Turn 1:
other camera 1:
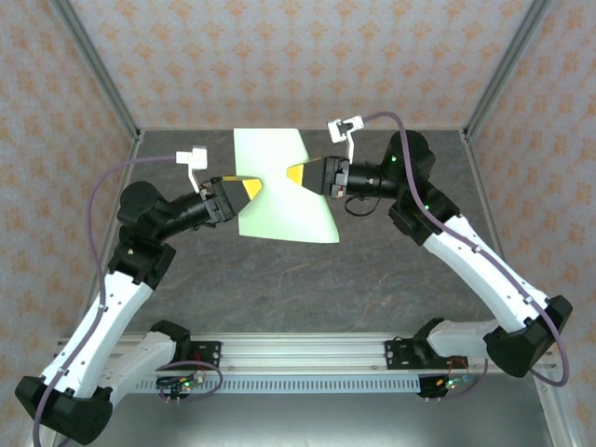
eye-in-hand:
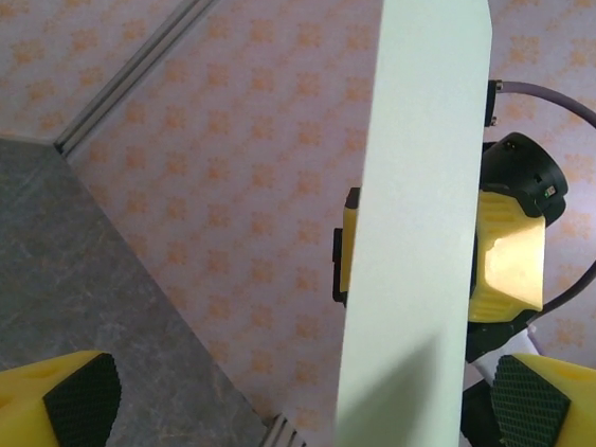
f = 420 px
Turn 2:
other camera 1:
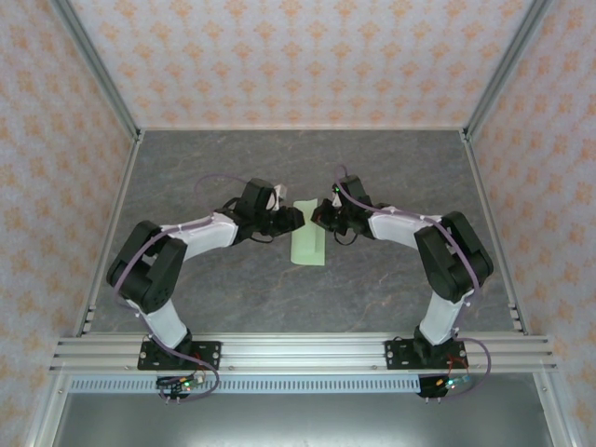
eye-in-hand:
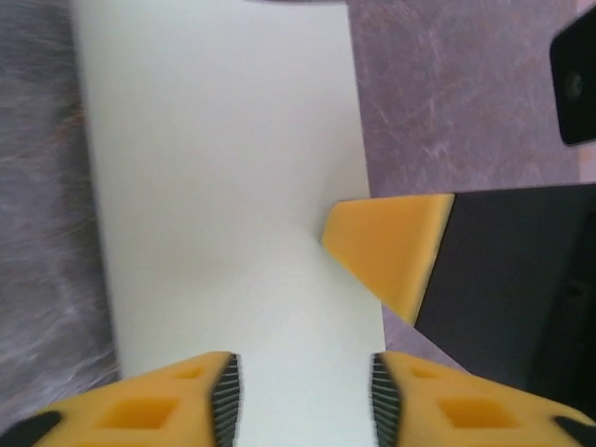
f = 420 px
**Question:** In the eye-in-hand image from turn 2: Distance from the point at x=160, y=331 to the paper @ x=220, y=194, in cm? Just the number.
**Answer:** 5.2

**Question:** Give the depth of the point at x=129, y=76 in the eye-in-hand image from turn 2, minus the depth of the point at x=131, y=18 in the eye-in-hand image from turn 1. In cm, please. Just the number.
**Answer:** -62.3

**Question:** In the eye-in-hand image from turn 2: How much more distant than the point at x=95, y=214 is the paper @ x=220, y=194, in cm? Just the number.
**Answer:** 2.4

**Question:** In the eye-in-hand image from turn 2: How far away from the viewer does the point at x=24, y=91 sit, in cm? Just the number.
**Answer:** 11.7

